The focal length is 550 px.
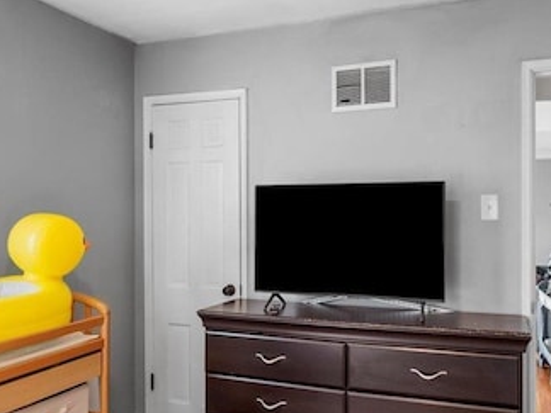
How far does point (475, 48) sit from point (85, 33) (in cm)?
206

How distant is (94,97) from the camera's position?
3168mm

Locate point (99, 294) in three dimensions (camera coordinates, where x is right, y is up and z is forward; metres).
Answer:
(-0.98, -0.50, 3.14)

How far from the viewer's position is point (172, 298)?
3326 mm

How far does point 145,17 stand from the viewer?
3047mm

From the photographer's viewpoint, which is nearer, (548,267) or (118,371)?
(118,371)

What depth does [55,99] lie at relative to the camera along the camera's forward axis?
115 inches

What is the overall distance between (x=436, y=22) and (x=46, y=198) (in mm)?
2137

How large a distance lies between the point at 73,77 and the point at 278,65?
1.09 metres

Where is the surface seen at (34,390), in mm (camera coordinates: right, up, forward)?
(-891, -690, 2079)

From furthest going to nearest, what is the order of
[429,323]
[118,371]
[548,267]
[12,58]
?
1. [548,267]
2. [118,371]
3. [12,58]
4. [429,323]

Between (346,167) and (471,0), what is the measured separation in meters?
1.01

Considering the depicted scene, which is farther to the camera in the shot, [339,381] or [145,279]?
[145,279]

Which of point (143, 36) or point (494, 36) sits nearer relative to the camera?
point (494, 36)

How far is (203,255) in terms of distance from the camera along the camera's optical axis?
3.24m

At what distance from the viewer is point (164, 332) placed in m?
3.34

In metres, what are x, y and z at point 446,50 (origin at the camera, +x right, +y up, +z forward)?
(0.85, 0.77, 2.70)

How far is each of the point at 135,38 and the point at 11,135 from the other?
41.2 inches

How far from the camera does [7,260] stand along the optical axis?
2.64 metres

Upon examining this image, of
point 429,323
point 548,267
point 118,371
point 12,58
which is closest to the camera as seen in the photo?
point 429,323

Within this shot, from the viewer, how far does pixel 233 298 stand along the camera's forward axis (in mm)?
3122

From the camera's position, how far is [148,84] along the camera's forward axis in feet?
11.3

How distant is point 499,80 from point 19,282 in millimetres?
2331
